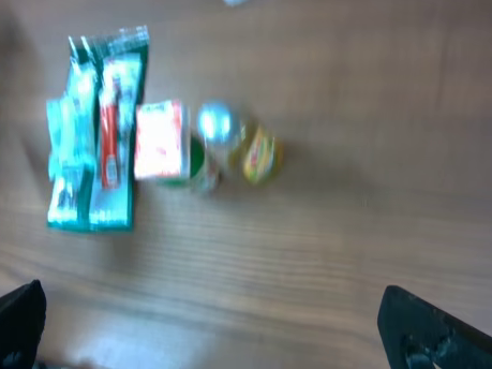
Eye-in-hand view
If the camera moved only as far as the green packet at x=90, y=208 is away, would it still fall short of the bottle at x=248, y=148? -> no
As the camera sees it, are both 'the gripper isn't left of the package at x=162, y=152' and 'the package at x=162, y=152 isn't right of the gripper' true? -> yes
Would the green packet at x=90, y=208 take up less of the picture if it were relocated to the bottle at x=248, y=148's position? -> no
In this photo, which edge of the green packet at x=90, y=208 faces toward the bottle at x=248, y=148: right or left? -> right
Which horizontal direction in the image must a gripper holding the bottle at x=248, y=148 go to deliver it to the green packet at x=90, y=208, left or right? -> left
